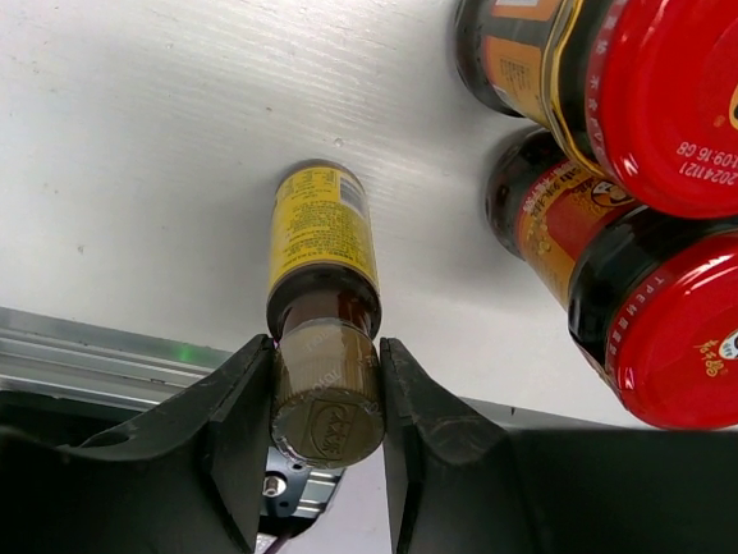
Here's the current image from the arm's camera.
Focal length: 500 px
In this picture, how far from the camera is pixel 545,35, in millimetres? -> 132 mm, roughly.
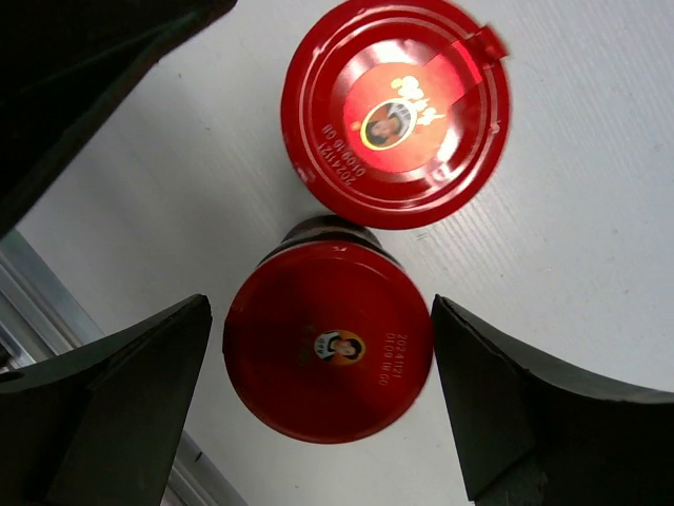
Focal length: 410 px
In this picture, how far from the camera is pixel 272,63, in millimetres? -> 237 mm, roughly.
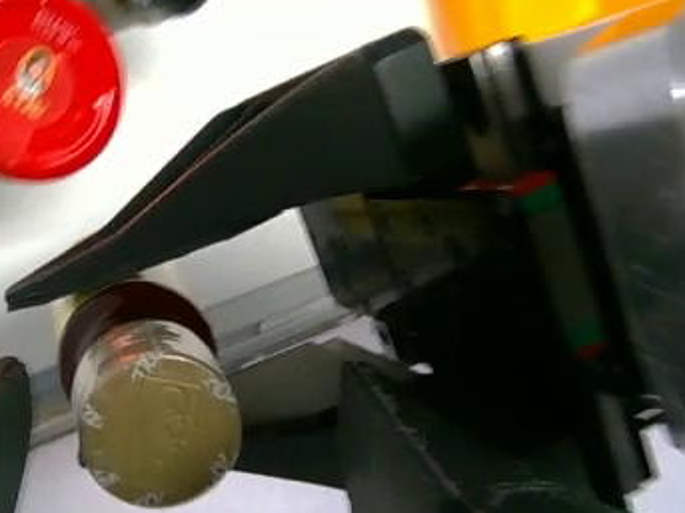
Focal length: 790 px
In this picture, how far from the camera is pixel 58,96, in millimetres? -> 253 mm, roughly.
